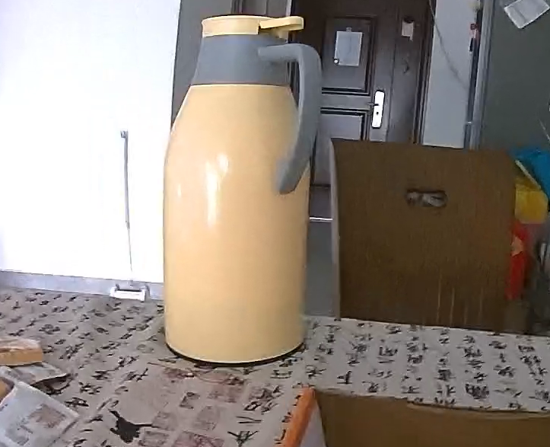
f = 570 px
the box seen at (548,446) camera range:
1 ft.
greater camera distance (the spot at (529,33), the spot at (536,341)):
The spot at (529,33).
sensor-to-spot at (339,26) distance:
15 ft.
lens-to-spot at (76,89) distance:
9 ft.
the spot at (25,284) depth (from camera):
10 ft.
